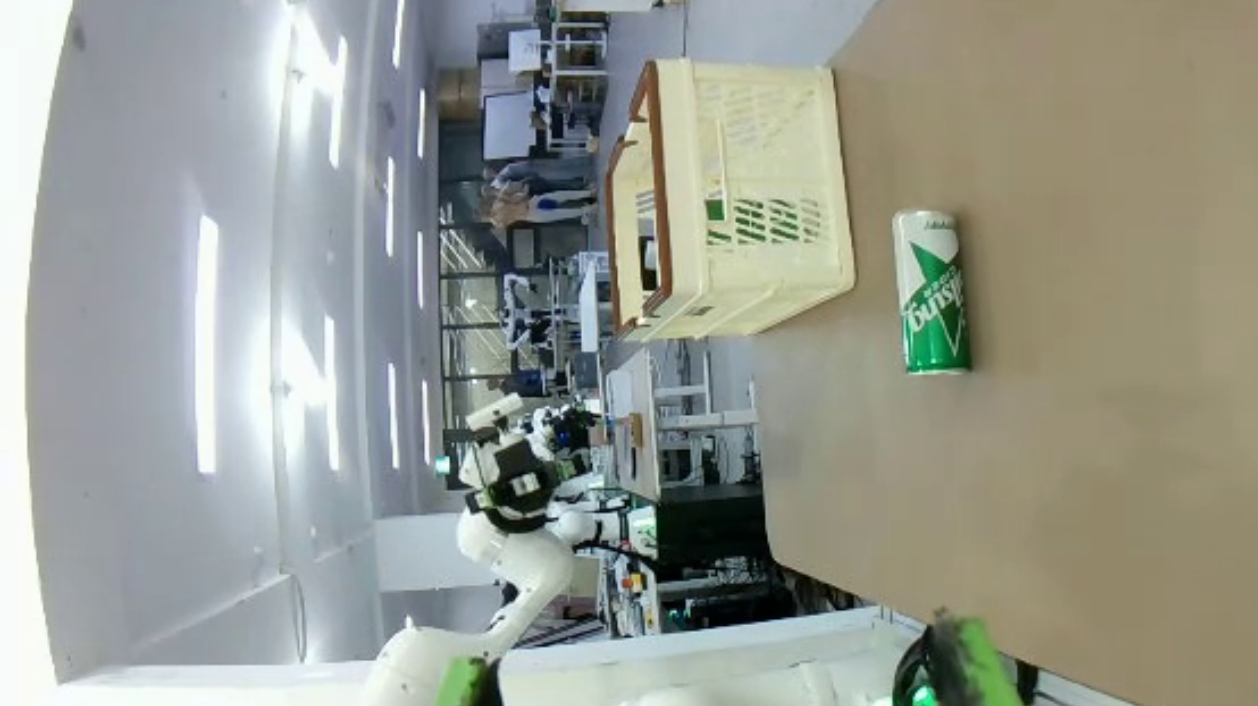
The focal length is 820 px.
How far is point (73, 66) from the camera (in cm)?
181.5
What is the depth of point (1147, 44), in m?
0.402
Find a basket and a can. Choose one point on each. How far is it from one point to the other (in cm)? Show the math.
Basket: at (739, 196), depth ≈ 79.9 cm
Can: at (932, 289), depth ≈ 62.0 cm
Difference across the image ≈ 19.3 cm
Depth difference = 79.9 - 62.0 = 17.9 cm
Straight-line distance = √(difference across the image² + depth difference²) = √(19.3² + 17.9²) = 26.3 cm
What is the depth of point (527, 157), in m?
5.257
